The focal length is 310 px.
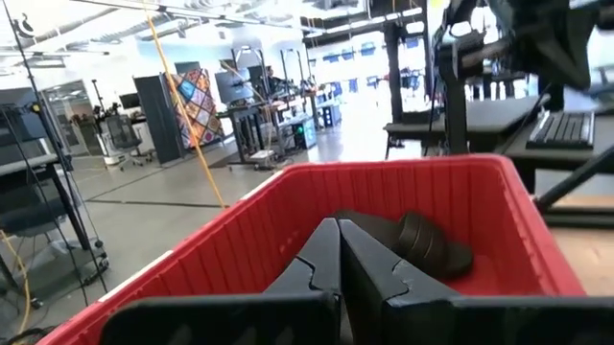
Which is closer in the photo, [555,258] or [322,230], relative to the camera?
[322,230]

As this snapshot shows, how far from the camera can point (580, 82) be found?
0.30 m

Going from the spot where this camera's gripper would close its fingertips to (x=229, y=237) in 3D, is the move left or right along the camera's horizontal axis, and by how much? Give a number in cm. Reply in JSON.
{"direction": "left", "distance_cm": 12.3}

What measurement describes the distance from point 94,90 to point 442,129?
6173mm

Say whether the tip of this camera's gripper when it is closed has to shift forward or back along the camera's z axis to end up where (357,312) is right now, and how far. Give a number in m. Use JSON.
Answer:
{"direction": "back", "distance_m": 0.028}

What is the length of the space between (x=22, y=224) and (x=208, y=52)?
4505mm

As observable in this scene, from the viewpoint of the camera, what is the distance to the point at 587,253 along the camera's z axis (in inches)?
22.40

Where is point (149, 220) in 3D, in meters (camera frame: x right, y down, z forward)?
(-1.745, 0.495, 3.363)

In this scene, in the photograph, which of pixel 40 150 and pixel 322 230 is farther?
pixel 40 150

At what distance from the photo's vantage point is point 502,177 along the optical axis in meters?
0.47

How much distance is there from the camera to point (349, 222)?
10.2 centimetres

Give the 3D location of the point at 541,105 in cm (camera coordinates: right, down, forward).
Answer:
(96.4, -29.0, 127.6)

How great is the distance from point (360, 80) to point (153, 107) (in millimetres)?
3577

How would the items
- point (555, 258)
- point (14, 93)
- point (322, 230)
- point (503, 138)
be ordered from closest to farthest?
point (322, 230) → point (555, 258) → point (503, 138) → point (14, 93)

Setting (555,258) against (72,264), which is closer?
(555,258)

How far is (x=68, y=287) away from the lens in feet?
7.59

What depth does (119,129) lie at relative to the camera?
5582 mm

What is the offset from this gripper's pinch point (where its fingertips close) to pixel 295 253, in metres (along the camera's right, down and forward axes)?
(-0.038, 0.140, 0.524)

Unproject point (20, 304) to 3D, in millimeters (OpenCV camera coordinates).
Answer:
(-2072, 925, 2209)

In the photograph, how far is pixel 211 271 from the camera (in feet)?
1.32

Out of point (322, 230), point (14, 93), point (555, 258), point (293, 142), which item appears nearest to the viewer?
point (322, 230)

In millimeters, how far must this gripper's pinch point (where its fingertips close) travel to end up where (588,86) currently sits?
340

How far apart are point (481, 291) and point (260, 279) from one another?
0.36 metres

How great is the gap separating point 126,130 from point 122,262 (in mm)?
3817

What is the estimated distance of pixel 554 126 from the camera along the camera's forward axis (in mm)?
1042

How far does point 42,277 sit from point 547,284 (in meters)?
3.09

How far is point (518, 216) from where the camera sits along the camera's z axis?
0.36 metres
